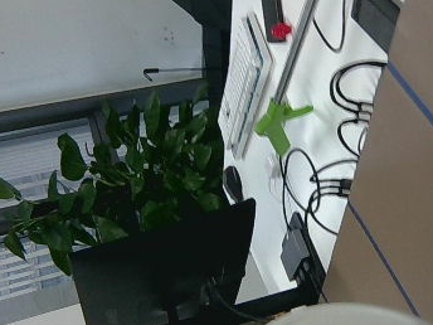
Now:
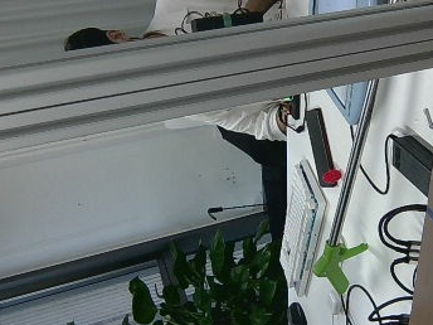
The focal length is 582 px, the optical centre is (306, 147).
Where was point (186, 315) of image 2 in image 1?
[117, 175]
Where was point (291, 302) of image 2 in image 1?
[227, 166]
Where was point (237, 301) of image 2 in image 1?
[170, 164]
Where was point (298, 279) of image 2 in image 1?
[236, 141]
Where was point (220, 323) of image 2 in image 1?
[153, 184]
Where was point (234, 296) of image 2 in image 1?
[168, 159]
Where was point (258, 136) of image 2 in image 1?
out of view
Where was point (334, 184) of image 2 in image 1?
[282, 40]
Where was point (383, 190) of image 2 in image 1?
[336, 47]
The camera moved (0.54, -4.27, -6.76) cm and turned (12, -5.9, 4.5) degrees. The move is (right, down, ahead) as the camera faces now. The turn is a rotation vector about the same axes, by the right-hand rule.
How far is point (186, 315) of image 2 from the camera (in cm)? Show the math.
Match in image 1: (117, 175)
Lens distortion: small
With the camera's turn undone = (117, 175) rotated by (-12, 5.9, -4.5) degrees = (184, 310)
Parallax in y = 310 - 315 = -5 px, too small to triangulate
Depth: about 287.7 cm
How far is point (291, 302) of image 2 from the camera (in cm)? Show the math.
Match in image 1: (227, 166)
Lens distortion: small
With the camera's turn undone = (227, 166) rotated by (-12, 5.9, -4.5) degrees = (293, 294)
Parallax in y = 294 - 302 = -8 px, too small to triangulate
Depth: about 163.7 cm
